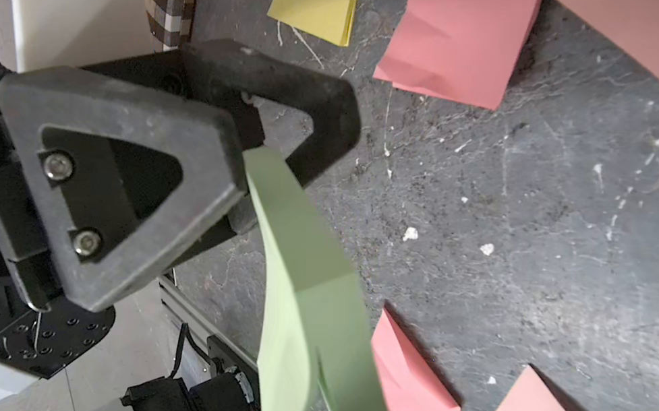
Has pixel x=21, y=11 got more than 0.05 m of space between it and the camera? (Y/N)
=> Y
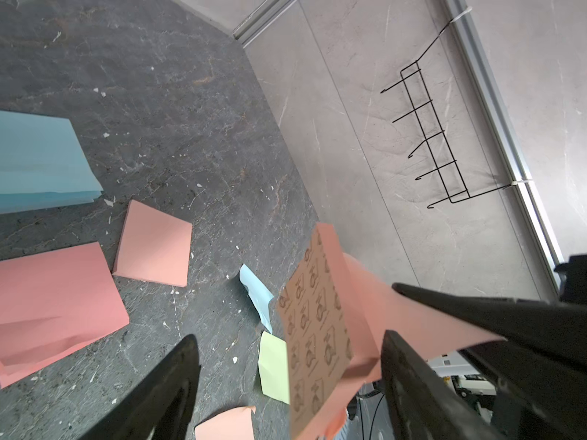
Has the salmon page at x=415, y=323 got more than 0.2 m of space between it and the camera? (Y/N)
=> N
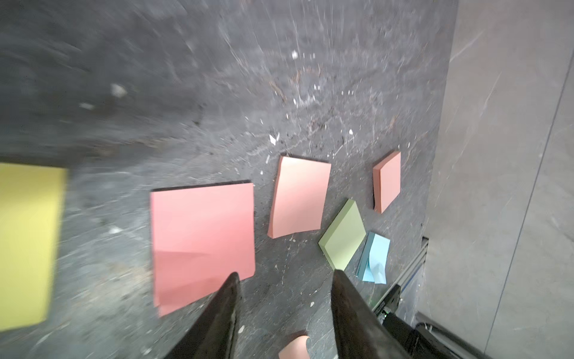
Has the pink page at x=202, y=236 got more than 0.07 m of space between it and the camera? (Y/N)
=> Y
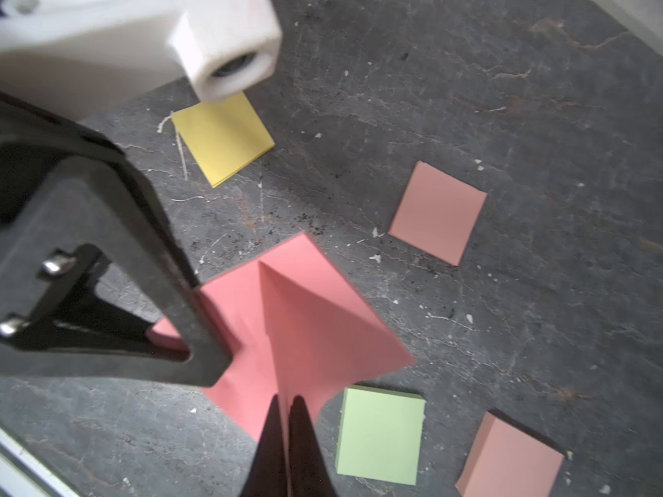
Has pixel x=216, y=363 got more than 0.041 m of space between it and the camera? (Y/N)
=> Y
